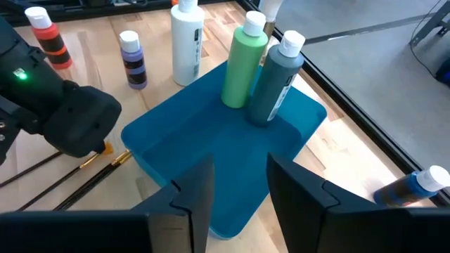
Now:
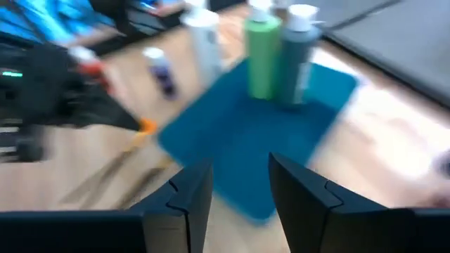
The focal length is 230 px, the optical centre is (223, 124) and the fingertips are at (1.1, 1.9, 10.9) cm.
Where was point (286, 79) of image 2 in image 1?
[263, 96]
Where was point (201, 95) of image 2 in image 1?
[174, 93]
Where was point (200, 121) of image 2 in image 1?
[168, 119]
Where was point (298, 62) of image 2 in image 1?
[282, 85]
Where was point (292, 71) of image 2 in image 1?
[274, 91]
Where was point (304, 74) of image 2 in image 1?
[283, 95]
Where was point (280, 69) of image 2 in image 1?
[259, 85]
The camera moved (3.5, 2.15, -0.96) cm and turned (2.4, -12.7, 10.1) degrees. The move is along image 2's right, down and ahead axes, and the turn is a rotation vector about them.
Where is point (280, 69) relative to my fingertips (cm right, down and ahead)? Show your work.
Match in image 1: (259, 85)
Lens distortion: small
Corrected for the turn = (259, 85) rotated by (-2.4, 12.7, -10.1) degrees = (306, 82)
Shift in x = 306 - 280 = 26 px
Pixels from centre = 306 - 223 = 83 px
Depth = (focal length * move right - pixels from centre * move ahead) / shift = (230 * 3.5 - 83 * (-0.96)) / 26 = (805 - (-79.68)) / 26 = 884.68 / 26 = 34.0 cm
Right of the camera = (x - centre x) * depth / focal length = (280 - 223) * 34.0 / 230 = 8.4 cm
Down from the camera = (y - centre y) * depth / focal length = (69 - 124) * 34.0 / 230 = -8.1 cm
Offset = (right, down, depth) - fingertips = (8.4, -8.1, 34.0) - (1.1, 1.9, 10.9) = (7.3, -10.0, 23.1) cm
Would closing now pinch that exact spot? no
